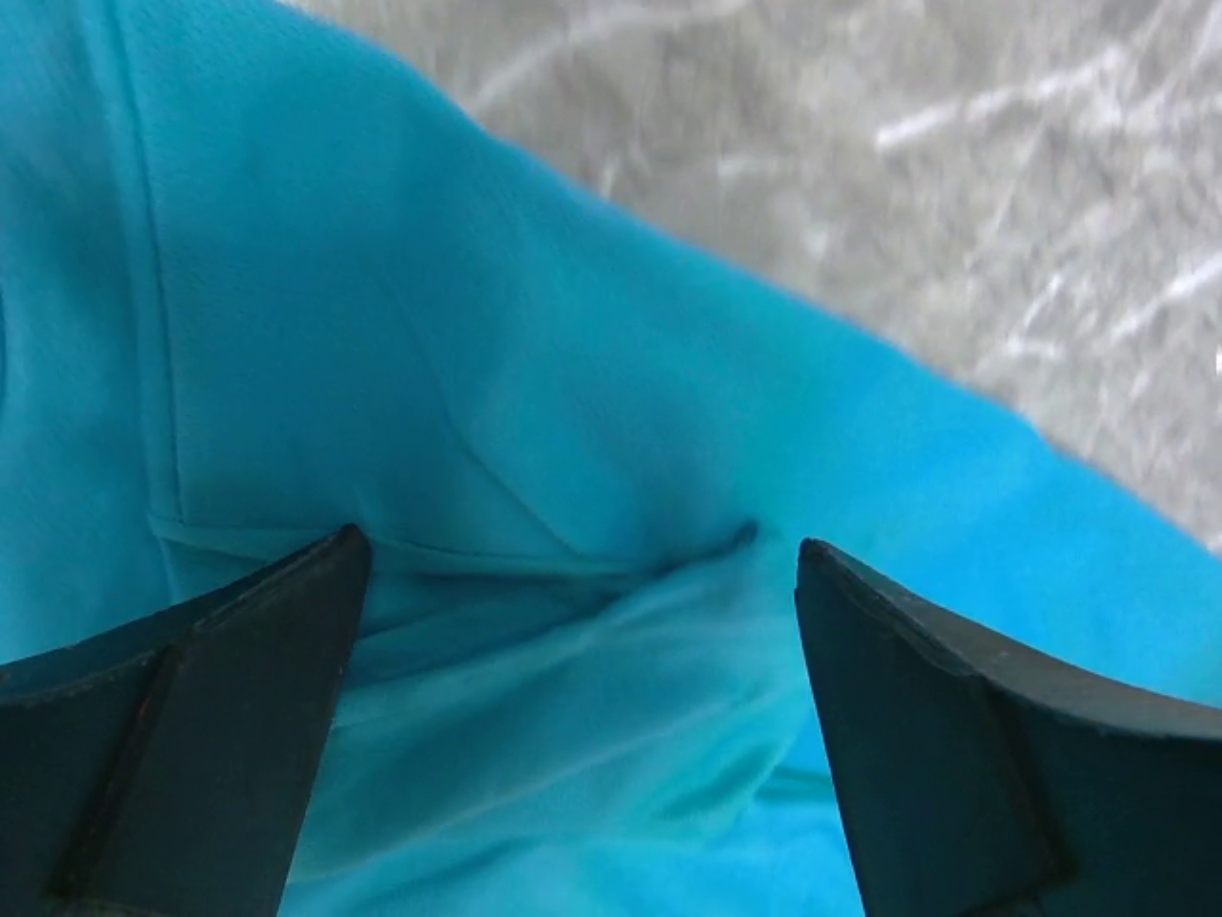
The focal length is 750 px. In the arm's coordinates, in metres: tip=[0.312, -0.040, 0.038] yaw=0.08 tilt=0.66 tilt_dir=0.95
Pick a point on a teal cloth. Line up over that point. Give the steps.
Teal cloth: at (302, 306)
Where the gripper would land: (541, 511)
Offset right in the picture ≈ -0.043 m
Offset up in the picture ≈ 0.049 m
Picture right, in the arm's axes = (cos(yaw), sin(yaw)) = (cos(0.08), sin(0.08)) = (0.997, 0.080)
Picture up, in the arm's axes = (-sin(yaw), cos(yaw)) = (-0.080, 0.997)
Move = offset right × picture right + offset up × picture up = -0.043 × (0.997, 0.080) + 0.049 × (-0.080, 0.997) = (-0.047, 0.045) m
Target = tip + move = (0.312, -0.040) + (-0.047, 0.045) = (0.265, 0.005) m
Length of the move = √((-0.047)² + 0.045²) = 0.065 m
Already lined up (within 0.02 m)? 0.065 ≥ 0.02, so no
